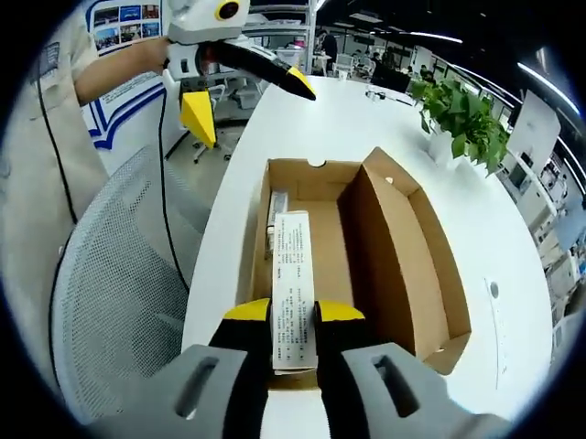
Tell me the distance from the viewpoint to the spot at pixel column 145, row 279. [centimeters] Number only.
20.2

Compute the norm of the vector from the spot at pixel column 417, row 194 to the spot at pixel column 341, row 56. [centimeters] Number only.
529.5

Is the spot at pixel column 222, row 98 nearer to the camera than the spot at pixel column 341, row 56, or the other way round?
spot at pixel column 222, row 98

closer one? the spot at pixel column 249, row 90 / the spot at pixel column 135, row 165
spot at pixel column 135, row 165

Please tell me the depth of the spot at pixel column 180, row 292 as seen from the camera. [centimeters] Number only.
25.6

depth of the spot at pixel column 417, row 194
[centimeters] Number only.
32.9

